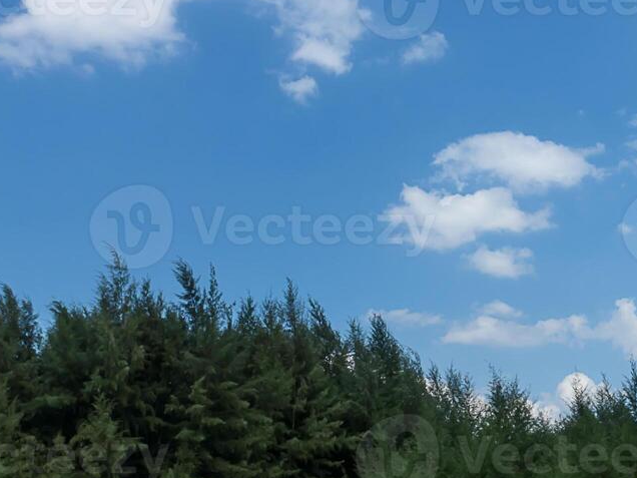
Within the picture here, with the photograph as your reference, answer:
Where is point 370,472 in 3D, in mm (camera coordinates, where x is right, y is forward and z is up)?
(2102, 38041, -9358)

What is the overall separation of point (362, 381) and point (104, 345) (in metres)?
12.5

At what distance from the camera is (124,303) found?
4131cm

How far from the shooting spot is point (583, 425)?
43476mm

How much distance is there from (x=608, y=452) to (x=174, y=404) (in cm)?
1813

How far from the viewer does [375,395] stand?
45.0 metres

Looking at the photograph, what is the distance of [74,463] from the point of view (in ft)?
118

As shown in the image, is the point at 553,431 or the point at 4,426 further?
the point at 553,431

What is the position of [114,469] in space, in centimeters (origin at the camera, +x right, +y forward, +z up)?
(-720, 3576, -835)

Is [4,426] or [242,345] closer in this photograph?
[4,426]

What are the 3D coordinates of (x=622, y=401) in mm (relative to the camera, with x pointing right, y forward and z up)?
(16025, 48487, -8627)

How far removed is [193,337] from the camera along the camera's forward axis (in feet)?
136

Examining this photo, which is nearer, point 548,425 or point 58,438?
point 58,438

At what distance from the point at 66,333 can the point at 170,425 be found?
5490mm

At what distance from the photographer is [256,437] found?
3884 centimetres

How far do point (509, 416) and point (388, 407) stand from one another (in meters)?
5.92

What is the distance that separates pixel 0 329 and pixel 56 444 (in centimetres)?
684

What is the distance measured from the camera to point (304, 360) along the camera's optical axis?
44707 millimetres

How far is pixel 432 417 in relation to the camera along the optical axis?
42.2m

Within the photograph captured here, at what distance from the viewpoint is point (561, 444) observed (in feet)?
126

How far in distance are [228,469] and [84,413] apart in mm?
6085
